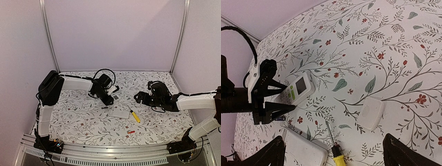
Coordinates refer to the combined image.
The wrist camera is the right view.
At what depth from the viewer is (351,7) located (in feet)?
0.972

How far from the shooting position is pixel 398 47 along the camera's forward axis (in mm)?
188

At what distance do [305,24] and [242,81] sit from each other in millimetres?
573

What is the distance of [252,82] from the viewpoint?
180 millimetres

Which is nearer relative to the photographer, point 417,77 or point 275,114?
point 417,77

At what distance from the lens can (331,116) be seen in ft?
0.703

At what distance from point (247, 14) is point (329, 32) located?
1.851ft

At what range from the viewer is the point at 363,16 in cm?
25.8

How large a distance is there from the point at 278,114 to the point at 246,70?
618mm

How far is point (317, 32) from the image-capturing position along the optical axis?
1.079 feet

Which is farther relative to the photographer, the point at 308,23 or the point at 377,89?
the point at 308,23

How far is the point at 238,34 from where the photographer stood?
0.580 metres

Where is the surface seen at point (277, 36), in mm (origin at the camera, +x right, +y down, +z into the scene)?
(-262, -220, 500)

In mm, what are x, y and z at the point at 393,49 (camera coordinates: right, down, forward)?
(113, -61, 193)

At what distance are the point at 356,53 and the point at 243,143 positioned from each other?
587 millimetres

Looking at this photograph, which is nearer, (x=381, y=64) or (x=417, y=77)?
(x=417, y=77)

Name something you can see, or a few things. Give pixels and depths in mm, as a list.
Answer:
- small white panel (372, 112): 174 mm

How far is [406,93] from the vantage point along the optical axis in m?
0.158
